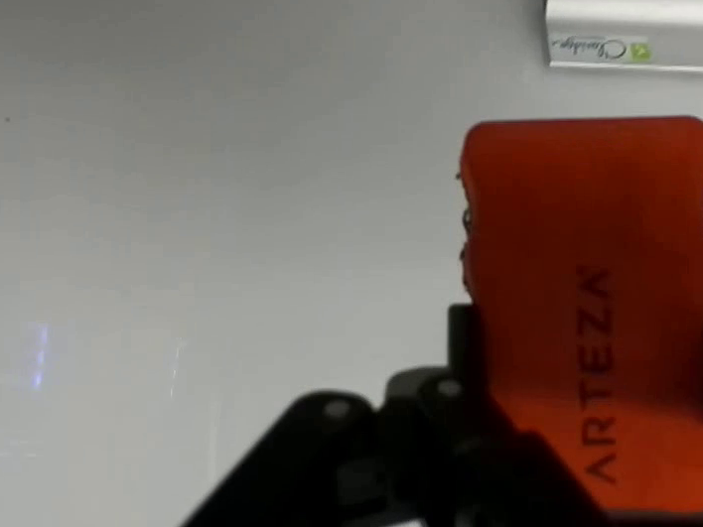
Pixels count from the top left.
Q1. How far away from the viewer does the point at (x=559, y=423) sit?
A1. 14.9cm

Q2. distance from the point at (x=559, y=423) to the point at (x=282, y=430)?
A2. 6.5cm

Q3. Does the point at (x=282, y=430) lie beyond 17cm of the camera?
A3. no

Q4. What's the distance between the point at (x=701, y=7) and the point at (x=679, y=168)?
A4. 23.6cm

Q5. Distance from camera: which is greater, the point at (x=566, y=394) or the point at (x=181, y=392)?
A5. the point at (x=181, y=392)

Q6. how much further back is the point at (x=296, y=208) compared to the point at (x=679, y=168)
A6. 20.4cm

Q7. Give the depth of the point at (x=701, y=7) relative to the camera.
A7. 33.5cm

